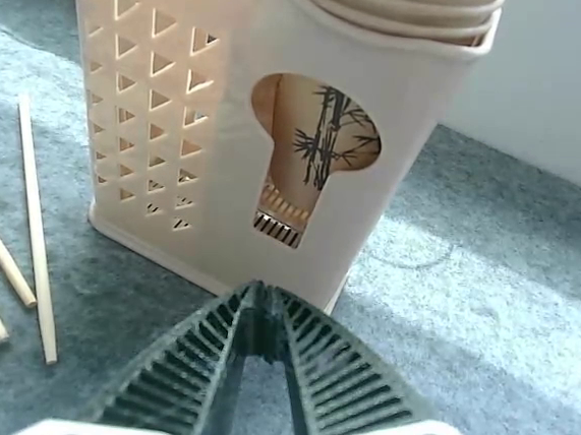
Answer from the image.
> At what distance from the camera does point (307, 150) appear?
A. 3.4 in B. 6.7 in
B. 6.7 in
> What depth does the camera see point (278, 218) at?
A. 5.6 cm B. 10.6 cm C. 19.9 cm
C. 19.9 cm
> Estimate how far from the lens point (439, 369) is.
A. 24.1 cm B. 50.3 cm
A. 24.1 cm
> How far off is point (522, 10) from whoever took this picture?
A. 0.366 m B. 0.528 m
A. 0.366 m
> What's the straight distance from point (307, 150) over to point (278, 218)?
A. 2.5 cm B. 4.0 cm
B. 4.0 cm
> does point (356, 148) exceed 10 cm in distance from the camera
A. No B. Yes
B. Yes
